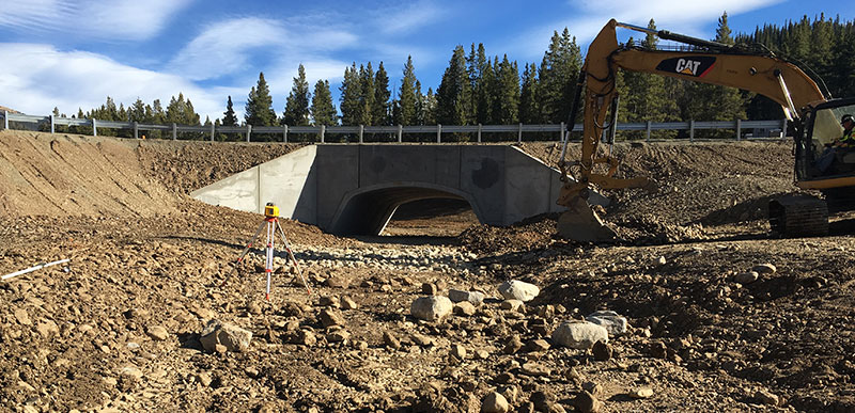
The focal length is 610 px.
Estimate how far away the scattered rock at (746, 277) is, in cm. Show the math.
Endpoints: (734, 279), (759, 276)
Real size ≈ 33.1 cm
Size in the image = sqrt((759 - 734)^2 + (279 - 276)^2) = 25 px
Depth = focal length * real size / size in the image = 610 * 33.1 / 25 = 807.6 cm
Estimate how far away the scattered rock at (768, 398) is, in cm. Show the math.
Endpoints: (755, 393), (779, 403)
Real size ≈ 22.3 cm
Size in the image = sqrt((779 - 755)^2 + (403 - 393)^2) = 26 px
Depth = focal length * real size / size in the image = 610 * 22.3 / 26 = 523.2 cm
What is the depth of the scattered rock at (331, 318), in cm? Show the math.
Endpoints: (319, 320), (344, 320)
Real size ≈ 32.7 cm
Size in the image = 344 - 319 = 25 px
Depth = focal length * real size / size in the image = 610 * 32.7 / 25 = 797.9 cm
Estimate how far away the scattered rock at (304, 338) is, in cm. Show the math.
Endpoints: (295, 337), (317, 337)
Real size ≈ 25.5 cm
Size in the image = 317 - 295 = 22 px
Depth = focal length * real size / size in the image = 610 * 25.5 / 22 = 707.0 cm
